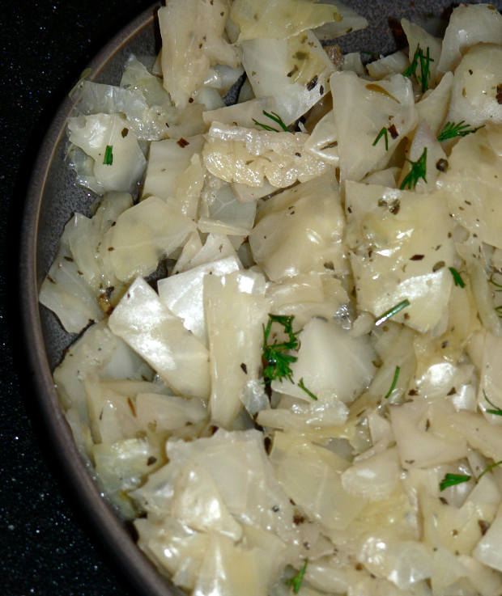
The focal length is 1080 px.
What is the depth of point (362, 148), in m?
0.352
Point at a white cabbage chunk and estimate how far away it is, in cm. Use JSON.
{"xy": [234, 339], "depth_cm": 33.8}
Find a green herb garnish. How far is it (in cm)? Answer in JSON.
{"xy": [279, 349], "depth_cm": 34.2}
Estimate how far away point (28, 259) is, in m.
0.327
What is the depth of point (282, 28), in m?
0.366
